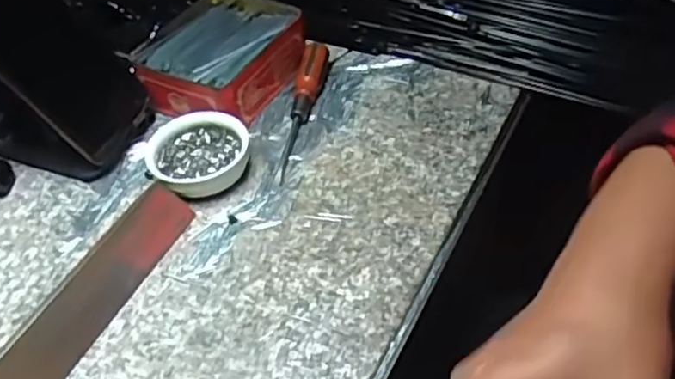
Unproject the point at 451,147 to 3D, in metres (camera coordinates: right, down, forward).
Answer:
(0.084, -0.031, 0.483)

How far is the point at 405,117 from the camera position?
20.36 inches

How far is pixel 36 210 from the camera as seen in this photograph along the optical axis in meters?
0.477

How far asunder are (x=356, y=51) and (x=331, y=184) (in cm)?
16.1

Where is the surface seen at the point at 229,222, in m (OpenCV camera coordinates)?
(-0.075, 0.023, 0.450)

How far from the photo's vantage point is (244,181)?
1.567 feet

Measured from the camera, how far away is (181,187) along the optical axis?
45.3 centimetres

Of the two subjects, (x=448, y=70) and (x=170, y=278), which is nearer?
(x=170, y=278)

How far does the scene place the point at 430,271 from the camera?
16.23 inches

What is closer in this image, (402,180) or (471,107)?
(402,180)

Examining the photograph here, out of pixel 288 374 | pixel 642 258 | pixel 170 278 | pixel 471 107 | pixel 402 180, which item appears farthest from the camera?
pixel 471 107

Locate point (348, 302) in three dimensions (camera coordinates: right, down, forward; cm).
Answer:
(0.7, 6.9, 39.7)

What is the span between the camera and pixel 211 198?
46.6 centimetres

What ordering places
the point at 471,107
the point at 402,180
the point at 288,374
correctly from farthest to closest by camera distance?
the point at 471,107 > the point at 402,180 > the point at 288,374

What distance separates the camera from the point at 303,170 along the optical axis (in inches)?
18.94

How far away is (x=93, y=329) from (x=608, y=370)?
0.987 ft

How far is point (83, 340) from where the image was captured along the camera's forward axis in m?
0.398

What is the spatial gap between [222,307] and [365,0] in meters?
0.326

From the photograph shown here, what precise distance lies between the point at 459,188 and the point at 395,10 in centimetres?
21.4

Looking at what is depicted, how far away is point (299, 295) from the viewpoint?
1.328 feet

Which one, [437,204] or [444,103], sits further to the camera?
[444,103]

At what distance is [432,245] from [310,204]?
0.299 feet

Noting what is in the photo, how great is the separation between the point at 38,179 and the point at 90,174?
46 mm
